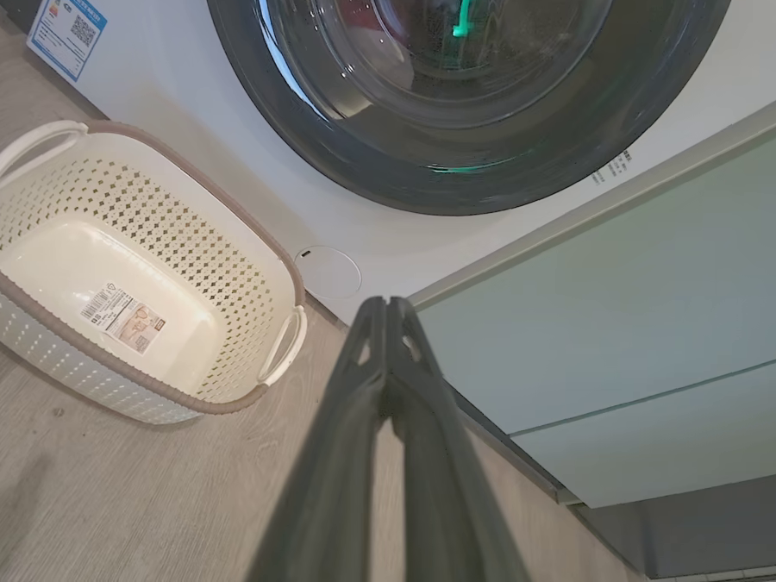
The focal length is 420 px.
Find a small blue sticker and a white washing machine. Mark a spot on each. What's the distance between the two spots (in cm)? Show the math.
Small blue sticker: at (69, 27), depth ≈ 48.8 cm
White washing machine: at (414, 102), depth ≈ 47.4 cm
Offset in the image plane ≈ 42.6 cm
Depth offset = 48.8 − 47.4 = 1.4 cm
Distance = √(offset in the image plane² + depth offset²) = √(42.6² + 1.4²) = 42.6 cm
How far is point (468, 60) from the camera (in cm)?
45.0
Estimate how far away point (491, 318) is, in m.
0.681
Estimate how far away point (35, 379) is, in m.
0.396
